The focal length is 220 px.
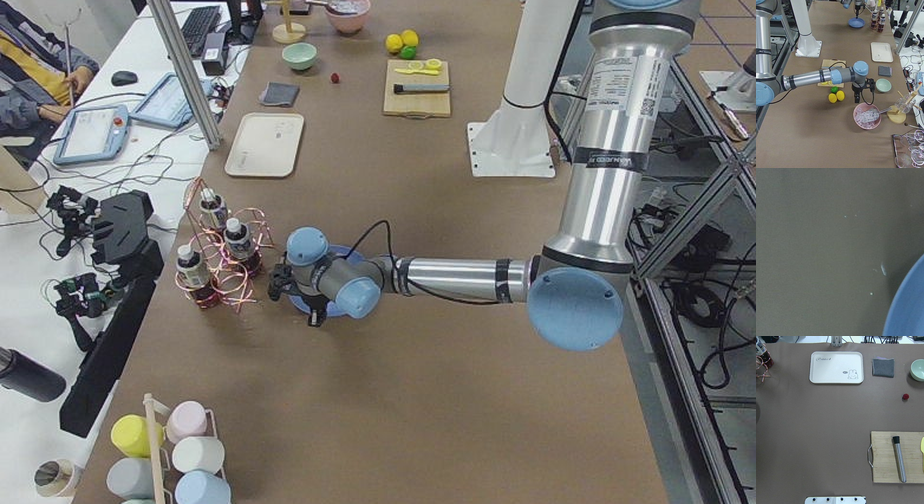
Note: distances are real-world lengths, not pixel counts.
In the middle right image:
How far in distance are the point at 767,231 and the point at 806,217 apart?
0.032 metres

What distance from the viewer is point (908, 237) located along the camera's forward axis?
0.172 meters

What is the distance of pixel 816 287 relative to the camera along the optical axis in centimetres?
17.7

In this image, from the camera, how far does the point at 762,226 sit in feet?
0.601

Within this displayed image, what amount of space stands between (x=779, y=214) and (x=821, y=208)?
3.3cm

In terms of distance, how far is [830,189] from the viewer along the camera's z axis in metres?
0.179

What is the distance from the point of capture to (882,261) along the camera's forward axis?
173 mm

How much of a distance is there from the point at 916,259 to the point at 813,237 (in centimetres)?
8.3

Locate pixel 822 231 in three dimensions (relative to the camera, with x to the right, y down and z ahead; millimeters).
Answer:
(-13, -16, 178)

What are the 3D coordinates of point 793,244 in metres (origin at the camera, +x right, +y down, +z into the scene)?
(-0.036, -0.006, 0.180)

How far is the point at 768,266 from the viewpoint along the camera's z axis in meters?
0.182

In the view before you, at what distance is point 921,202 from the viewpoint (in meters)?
0.172

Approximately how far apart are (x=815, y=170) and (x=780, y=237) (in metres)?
0.059

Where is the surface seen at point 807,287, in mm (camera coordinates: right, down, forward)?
(-25, 28, 178)

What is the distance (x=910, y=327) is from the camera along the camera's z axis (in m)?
0.167

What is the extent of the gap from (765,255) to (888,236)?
9.7 centimetres

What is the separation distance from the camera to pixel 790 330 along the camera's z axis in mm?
178

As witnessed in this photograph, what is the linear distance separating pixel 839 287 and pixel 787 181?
0.092 metres
